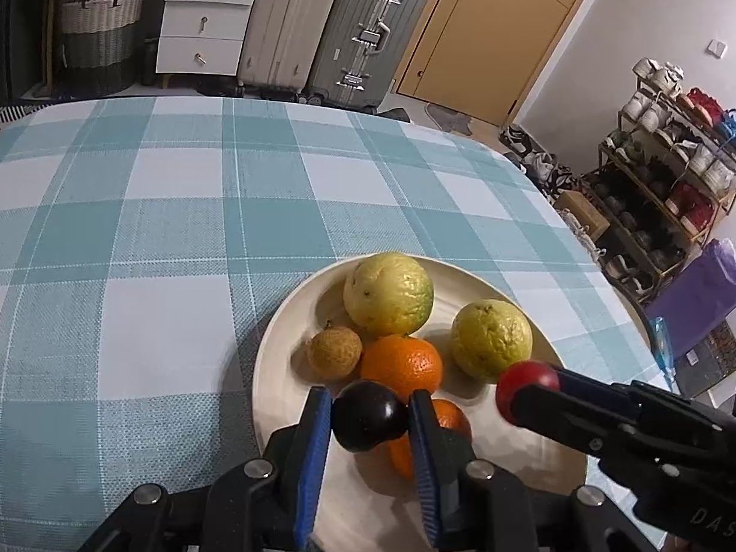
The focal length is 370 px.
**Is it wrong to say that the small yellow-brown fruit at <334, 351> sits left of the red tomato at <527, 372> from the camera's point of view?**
No

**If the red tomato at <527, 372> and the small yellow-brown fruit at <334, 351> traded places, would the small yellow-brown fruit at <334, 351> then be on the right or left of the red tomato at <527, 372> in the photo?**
Right

